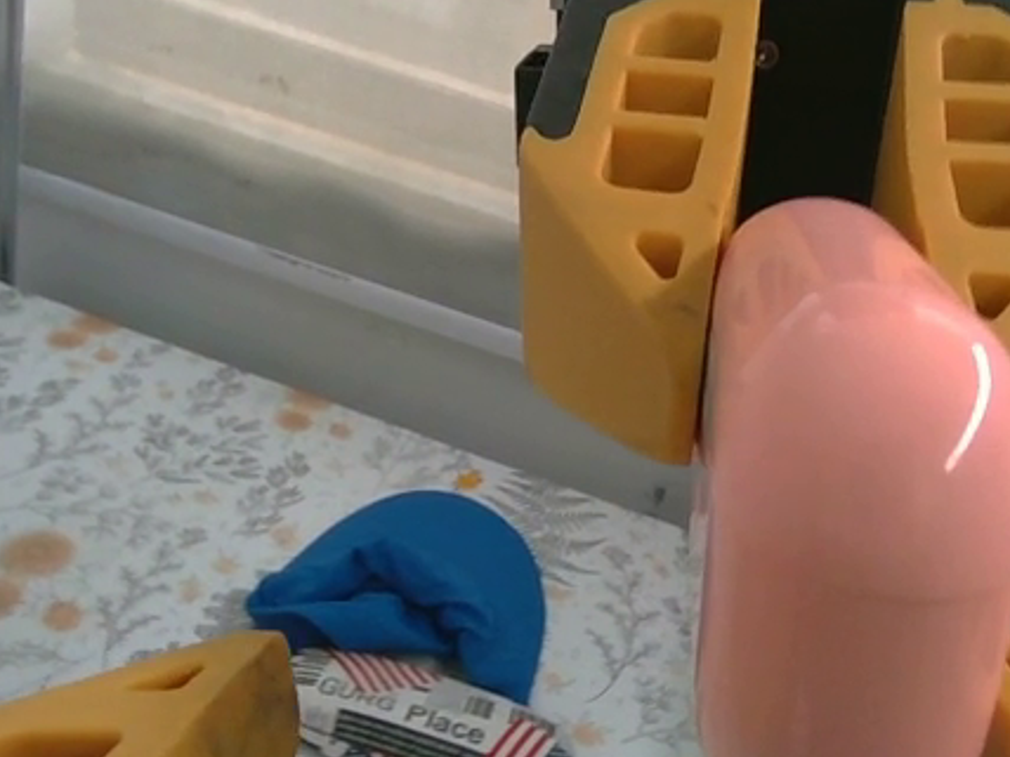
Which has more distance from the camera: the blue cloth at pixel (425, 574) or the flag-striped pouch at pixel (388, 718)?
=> the blue cloth
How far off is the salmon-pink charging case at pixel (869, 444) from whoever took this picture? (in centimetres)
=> approximately 5.5 centimetres
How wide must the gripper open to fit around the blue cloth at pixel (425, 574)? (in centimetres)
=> approximately 15.6 centimetres
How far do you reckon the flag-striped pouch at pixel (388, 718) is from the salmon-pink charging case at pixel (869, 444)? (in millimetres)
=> approximately 467 millimetres
